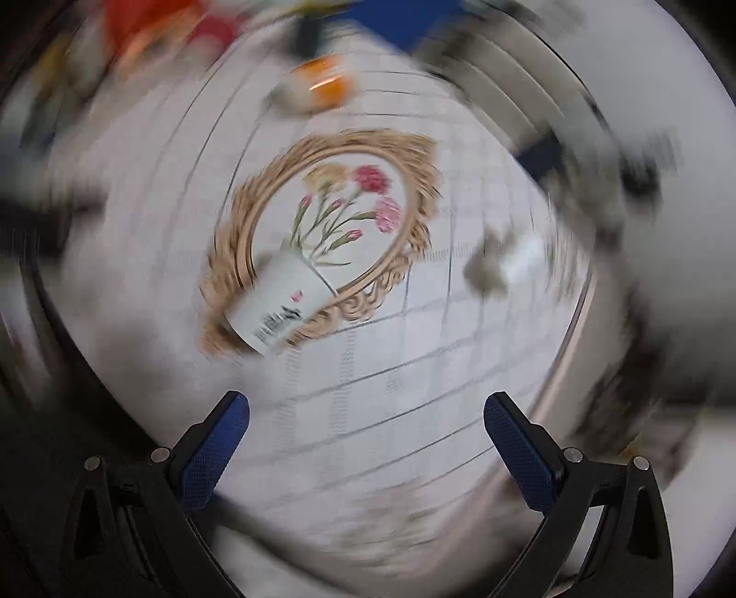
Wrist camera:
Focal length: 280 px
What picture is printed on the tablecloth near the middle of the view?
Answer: Flowers in an ornate oval frame
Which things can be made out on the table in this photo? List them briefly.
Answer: White cup, orange-and-white object, patterned tablecloth
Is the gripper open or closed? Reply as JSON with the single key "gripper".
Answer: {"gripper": "open"}
Camera-to-surface at 242,300 range in centimetres?
Answer: 23.5 cm
Camera distance of the cup at 281,306 in centimetres?
Answer: 23.3 cm
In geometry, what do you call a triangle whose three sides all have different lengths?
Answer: A scalene triangle
